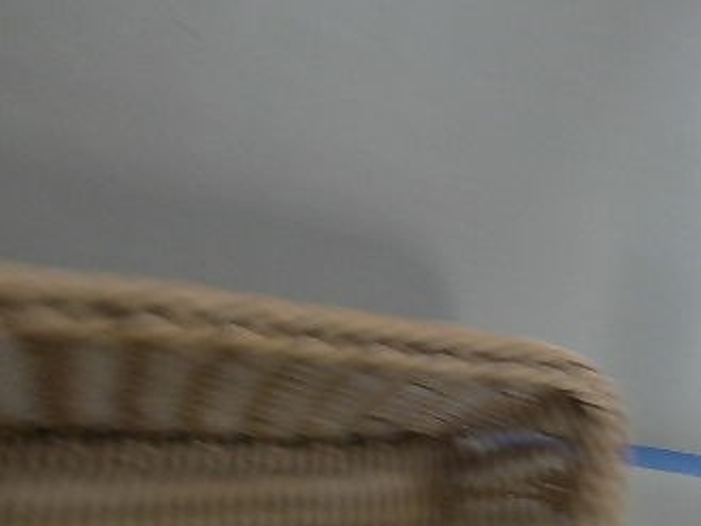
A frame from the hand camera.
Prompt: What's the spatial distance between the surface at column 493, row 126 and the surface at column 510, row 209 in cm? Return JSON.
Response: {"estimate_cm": 3.3}

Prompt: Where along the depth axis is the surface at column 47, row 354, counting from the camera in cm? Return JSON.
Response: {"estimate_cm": 25.3}

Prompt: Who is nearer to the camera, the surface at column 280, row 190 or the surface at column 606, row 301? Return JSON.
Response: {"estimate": "surface at column 280, row 190"}

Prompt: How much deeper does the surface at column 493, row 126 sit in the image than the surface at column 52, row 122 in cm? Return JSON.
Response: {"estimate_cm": 8.5}

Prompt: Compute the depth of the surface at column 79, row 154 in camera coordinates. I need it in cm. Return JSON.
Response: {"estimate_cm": 31.0}

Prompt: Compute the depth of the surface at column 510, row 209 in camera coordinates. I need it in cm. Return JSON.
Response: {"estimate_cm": 39.3}

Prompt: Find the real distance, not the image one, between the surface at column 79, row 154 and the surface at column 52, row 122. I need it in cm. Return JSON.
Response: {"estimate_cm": 1.2}

